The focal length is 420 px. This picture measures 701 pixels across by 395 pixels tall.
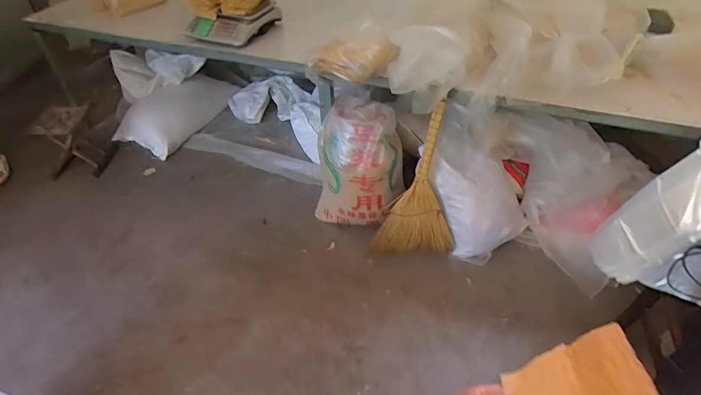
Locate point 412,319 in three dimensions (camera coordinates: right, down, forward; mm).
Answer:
(249, 484, 1695)

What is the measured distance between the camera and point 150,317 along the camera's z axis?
5.502ft

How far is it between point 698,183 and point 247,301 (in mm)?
1575

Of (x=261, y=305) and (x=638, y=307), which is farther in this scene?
(x=261, y=305)

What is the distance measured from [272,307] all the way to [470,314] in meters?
0.81

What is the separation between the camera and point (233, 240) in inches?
79.43

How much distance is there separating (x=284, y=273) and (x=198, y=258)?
40.7cm

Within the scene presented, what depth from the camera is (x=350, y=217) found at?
6.389ft

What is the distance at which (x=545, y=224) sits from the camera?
6.069ft

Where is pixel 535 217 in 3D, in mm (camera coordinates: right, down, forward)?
(803, 86, 1849)

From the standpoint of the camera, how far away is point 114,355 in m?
1.64

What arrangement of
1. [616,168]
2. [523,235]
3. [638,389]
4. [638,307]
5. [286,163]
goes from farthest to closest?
[286,163] → [523,235] → [616,168] → [638,307] → [638,389]

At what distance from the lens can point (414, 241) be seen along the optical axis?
1784 mm

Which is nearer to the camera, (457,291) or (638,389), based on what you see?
(638,389)

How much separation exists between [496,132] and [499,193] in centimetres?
26.3

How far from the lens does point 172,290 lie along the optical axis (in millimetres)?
1847

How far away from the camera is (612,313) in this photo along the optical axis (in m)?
1.56

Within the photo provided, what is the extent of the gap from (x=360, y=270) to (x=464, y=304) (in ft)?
1.47

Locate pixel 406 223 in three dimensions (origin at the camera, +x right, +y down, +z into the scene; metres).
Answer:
(0.235, 0.109, 1.766)

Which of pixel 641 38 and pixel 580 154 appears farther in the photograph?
pixel 580 154

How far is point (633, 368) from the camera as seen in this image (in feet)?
1.19

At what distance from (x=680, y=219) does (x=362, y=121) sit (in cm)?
110.1

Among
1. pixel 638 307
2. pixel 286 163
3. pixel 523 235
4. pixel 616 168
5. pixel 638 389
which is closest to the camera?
pixel 638 389
